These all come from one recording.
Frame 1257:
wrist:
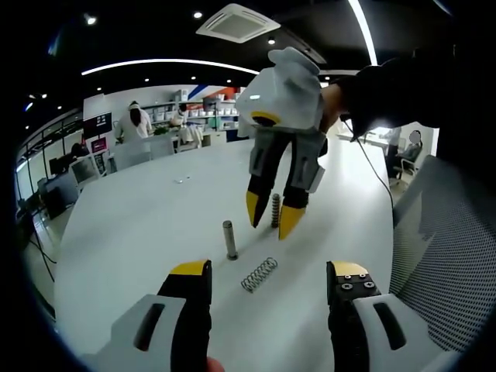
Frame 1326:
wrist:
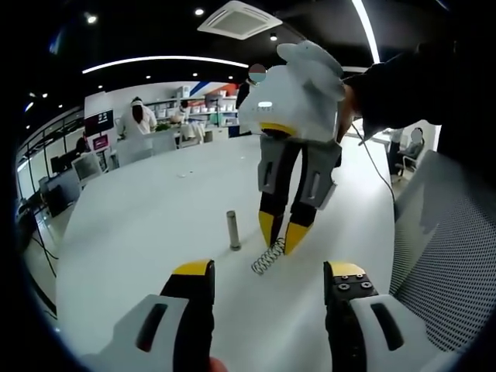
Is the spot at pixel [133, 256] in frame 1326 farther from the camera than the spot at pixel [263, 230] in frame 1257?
nope
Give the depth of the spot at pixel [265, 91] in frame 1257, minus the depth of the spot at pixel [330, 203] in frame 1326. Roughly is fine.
-222 mm
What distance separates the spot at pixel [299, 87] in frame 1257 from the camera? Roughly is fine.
about 112 mm
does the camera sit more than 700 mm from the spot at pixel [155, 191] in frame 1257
nope
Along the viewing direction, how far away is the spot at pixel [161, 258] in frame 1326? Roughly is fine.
about 189 mm
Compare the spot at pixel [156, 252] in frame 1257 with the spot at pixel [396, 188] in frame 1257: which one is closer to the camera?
the spot at pixel [156, 252] in frame 1257
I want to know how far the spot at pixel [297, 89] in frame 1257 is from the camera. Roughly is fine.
about 113 mm
